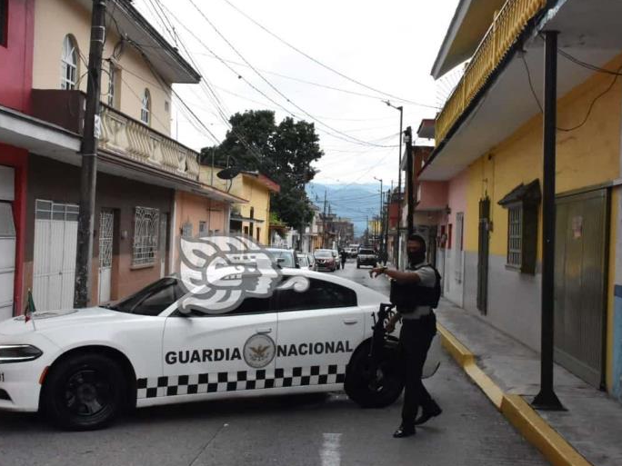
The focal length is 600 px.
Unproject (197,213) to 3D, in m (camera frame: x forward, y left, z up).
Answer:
(21.14, 4.01, 0.71)

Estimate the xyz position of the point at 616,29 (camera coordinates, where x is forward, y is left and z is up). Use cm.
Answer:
(573, -292, 195)

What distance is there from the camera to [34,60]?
1010 centimetres

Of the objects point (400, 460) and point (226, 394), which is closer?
point (400, 460)

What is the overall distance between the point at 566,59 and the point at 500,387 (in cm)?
372

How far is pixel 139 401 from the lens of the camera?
5.11 m

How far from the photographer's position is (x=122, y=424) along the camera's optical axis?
205 inches

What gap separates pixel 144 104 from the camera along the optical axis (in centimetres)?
1647

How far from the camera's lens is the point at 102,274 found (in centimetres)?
1326

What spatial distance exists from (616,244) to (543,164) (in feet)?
3.89

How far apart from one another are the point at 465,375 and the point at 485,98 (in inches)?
154

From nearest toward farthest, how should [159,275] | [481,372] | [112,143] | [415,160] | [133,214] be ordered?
[481,372], [112,143], [133,214], [159,275], [415,160]

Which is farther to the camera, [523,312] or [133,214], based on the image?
[133,214]

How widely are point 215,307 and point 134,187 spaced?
9.74m

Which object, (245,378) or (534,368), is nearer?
(245,378)

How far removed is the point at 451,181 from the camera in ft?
62.7

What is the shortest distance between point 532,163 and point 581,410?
16.5 ft

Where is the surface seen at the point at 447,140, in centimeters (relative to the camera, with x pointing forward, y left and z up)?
(1221, -279, 189)

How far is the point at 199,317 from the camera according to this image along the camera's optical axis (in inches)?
215

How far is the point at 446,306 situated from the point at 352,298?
10.7 metres

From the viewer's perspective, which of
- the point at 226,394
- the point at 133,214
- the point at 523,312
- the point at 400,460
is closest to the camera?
the point at 400,460

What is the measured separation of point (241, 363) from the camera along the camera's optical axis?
546cm

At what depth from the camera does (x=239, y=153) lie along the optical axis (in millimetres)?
40524
